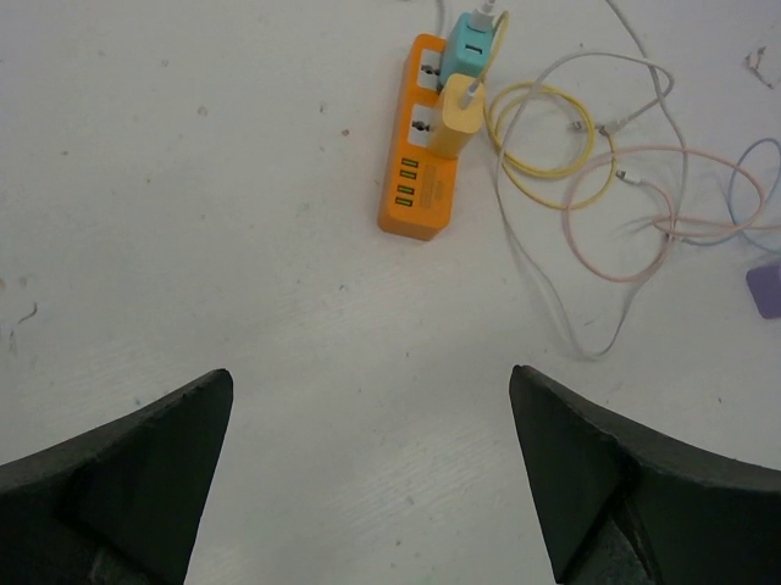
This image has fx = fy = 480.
Question: Identify whether the orange socket strip at <416, 206> is left or right of the gripper in the image. Tell me briefly.
Answer: Should be right.

Question: How far ahead along the tool axis is the orange socket strip at <416, 206> from the TCP (mm)? Tell me briefly.
Answer: I'd say 201 millimetres.

Question: How far must the end effector move forward until its tips are level with the teal plug at <467, 51> (mm)? Tell me briefly.
Answer: Around 264 millimetres forward.

Question: Compute the distance along the gripper's forward axis from the finger tips to the yellow plug at <457, 122>. (Unit: mm) Tell me briefly.
Answer: Around 222 millimetres to go.

Question: Does the yellow plug at <457, 122> appear on the left or right relative to the tool tip? Tell me briefly.
Answer: Pretty sure it's right.

Question: Before grasping the teal plug at <467, 51>, should you move the gripper right? Reply YES or NO.
Answer: YES.

